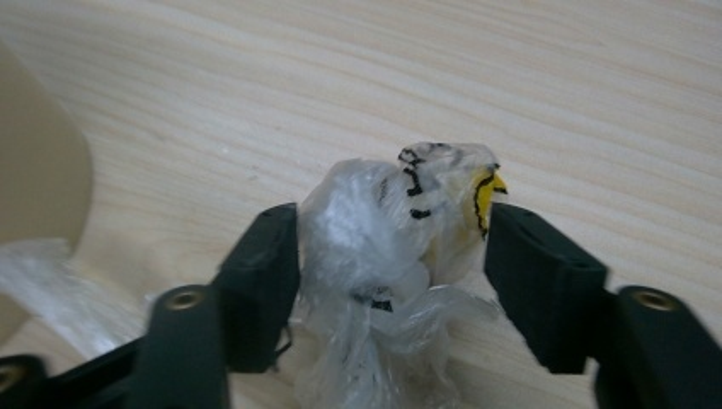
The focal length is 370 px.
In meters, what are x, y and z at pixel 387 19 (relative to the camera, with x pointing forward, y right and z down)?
(0.184, 0.014, -0.092)

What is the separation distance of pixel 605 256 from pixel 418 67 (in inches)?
4.35

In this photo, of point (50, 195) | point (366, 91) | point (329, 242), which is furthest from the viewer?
point (366, 91)

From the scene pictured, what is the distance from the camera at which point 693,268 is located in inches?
5.30

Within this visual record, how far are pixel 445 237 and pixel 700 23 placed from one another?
20.7 centimetres

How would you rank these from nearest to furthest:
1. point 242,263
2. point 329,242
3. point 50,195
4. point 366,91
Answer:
point 242,263, point 329,242, point 50,195, point 366,91

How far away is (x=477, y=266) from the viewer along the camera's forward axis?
0.380ft

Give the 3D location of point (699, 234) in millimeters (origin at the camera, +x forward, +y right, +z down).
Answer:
(141, 130, 12)

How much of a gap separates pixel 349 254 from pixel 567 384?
0.080m

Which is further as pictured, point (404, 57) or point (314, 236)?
point (404, 57)

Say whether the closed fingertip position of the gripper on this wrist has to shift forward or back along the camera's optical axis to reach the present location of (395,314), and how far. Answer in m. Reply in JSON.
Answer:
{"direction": "back", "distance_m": 0.020}

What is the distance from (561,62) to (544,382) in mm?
143

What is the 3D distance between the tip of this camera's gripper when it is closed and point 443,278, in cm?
2.3

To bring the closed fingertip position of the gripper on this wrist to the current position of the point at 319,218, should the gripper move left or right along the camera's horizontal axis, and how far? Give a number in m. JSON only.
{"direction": "left", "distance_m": 0.020}

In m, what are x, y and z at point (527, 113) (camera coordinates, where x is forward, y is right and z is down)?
(0.162, 0.073, -0.040)

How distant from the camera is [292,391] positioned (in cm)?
9.7

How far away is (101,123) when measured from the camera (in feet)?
0.504

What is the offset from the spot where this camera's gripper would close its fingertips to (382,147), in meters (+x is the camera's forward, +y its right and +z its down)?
(0.040, 0.000, -0.030)

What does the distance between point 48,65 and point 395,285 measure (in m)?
0.186

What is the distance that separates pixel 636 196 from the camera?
0.146 meters

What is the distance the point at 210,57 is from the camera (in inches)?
6.71

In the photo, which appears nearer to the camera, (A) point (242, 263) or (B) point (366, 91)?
(A) point (242, 263)

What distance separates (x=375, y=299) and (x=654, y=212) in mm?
125

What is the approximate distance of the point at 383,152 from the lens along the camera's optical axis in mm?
151

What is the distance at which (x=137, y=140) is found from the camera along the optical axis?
15.1 centimetres

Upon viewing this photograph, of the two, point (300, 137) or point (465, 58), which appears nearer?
point (300, 137)

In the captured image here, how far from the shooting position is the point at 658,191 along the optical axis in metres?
0.148
